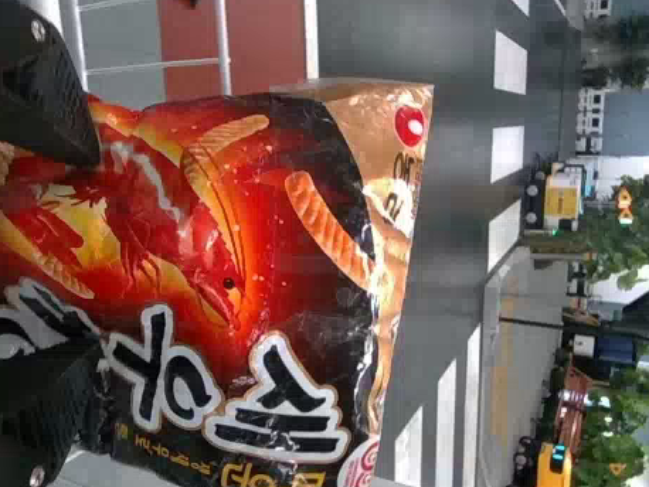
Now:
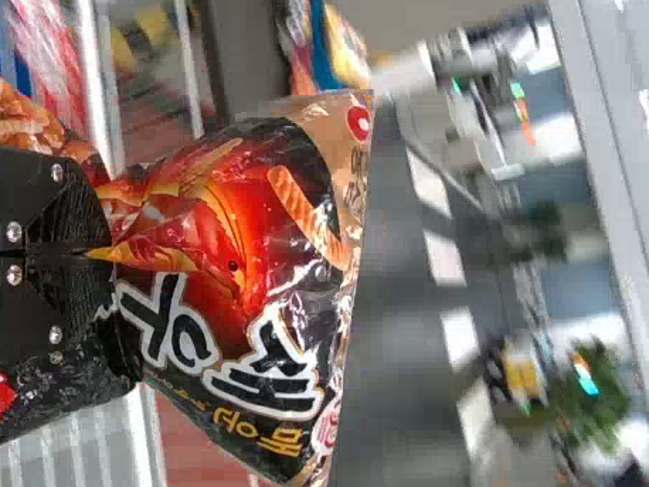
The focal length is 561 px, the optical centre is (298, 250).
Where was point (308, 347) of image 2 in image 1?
moved
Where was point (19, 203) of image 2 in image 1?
moved
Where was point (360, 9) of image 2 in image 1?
out of view
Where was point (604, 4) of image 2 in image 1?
out of view
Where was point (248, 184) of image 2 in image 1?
moved
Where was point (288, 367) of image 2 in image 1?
moved
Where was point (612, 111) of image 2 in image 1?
out of view
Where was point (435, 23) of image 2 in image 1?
out of view
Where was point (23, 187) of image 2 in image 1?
moved
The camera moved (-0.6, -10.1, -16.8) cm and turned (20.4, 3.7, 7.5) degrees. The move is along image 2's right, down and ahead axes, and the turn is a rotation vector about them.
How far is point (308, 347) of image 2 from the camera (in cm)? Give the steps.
Same point in image 1: it moved, so can't triangulate
Estimated depth ~ 18.0 cm
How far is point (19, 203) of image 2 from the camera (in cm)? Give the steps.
Same point in image 1: it moved, so can't triangulate
Estimated depth ~ 13.9 cm
